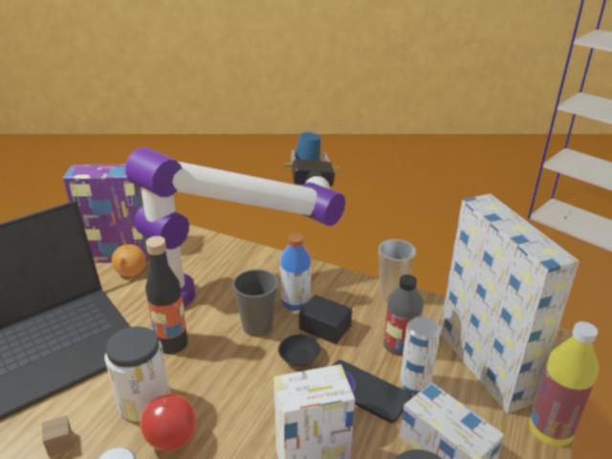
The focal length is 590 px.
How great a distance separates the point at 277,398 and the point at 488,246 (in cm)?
40.4

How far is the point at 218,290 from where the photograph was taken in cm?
124.4

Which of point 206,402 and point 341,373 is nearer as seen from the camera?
point 341,373

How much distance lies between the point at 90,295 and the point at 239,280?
331 mm

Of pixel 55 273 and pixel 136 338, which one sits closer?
pixel 136 338

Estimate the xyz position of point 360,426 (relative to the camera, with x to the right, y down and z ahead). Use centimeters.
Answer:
(8.9, 31.7, 95.5)

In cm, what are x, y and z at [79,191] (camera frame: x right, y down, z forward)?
(-46.7, -7.8, 122.0)

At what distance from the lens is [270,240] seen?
268.8 cm

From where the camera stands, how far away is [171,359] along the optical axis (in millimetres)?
1077

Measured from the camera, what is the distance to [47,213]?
1.119m

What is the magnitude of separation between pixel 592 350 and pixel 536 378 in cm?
13.4

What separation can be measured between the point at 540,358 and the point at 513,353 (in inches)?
1.68

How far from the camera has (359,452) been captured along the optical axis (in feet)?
2.994

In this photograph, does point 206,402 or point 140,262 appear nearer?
point 206,402

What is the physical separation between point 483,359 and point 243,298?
431 millimetres

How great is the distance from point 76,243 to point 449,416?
0.768 metres

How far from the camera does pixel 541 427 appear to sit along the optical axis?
0.922 metres

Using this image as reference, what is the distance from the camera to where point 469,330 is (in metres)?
1.032

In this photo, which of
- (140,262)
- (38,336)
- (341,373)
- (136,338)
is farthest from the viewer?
(140,262)

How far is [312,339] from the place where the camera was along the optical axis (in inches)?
43.05

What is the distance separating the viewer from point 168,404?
2.923 feet

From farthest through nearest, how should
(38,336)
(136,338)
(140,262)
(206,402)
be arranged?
(140,262), (38,336), (206,402), (136,338)

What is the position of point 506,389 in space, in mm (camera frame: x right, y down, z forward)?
(327, 261, 965)
